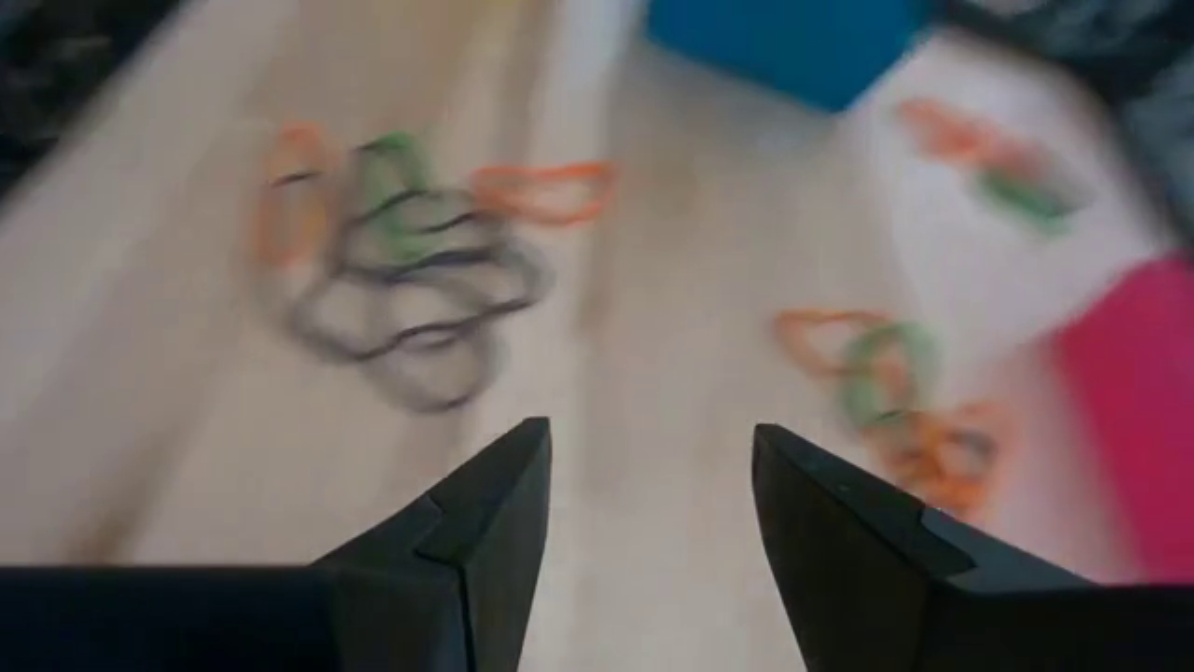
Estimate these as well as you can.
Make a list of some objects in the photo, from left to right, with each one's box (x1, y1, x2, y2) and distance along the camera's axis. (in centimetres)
orange rubber band: [252, 123, 334, 267], 27.7 cm
green rubber band: [364, 133, 433, 263], 29.3 cm
orange rubber band: [470, 161, 616, 228], 30.3 cm
green rubber band: [840, 323, 937, 429], 30.2 cm
orange rubber band: [897, 99, 1043, 177], 48.3 cm
green rubber band: [979, 170, 1075, 237], 46.7 cm
pink box: [1054, 258, 1194, 582], 32.5 cm

